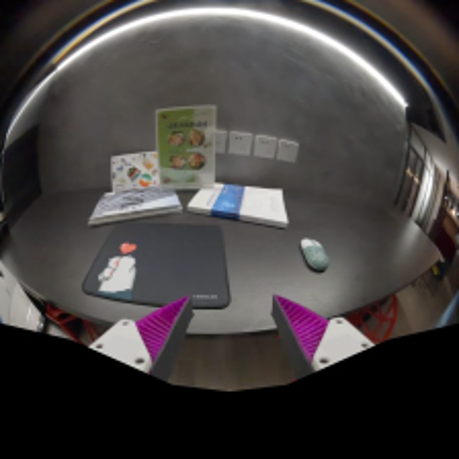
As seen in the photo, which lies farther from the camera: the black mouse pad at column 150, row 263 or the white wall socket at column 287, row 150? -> The white wall socket, I'd say.
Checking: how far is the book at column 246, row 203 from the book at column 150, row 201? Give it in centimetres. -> 31.5 centimetres or so.
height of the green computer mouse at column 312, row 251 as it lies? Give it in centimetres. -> It's 2.7 centimetres tall.
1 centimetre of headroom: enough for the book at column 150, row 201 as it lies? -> No.
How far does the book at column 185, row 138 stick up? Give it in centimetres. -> Its top is 31.1 centimetres up.
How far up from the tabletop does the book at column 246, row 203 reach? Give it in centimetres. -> It stands 3.6 centimetres high.
